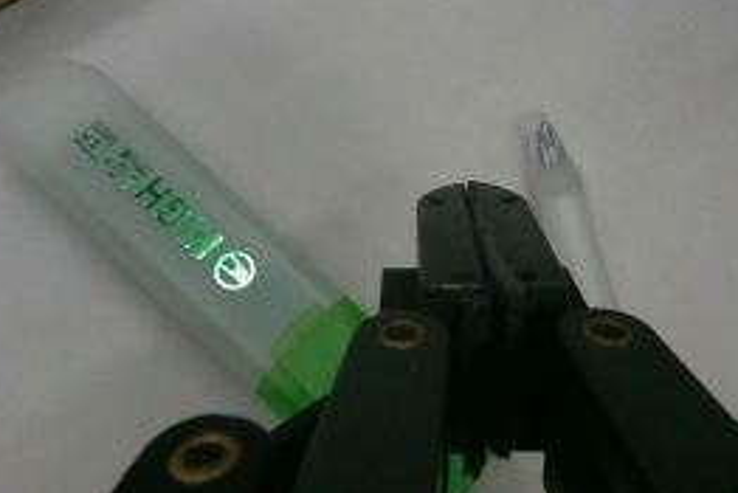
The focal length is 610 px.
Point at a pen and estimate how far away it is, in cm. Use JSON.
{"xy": [556, 181], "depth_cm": 14.2}
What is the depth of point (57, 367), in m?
0.12
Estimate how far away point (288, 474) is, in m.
0.06
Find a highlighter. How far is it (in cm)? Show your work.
Location: (274, 319)
Endpoints: (134, 273), (219, 180)
Apparent span = √((219 - 134)² + (273 - 180)²) = 126 px
Real span ≈ 2.4 cm
Depth = focal length × real span / apparent span = 610 × 2.4 / 126 = 11.6 cm
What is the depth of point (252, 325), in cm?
11.1
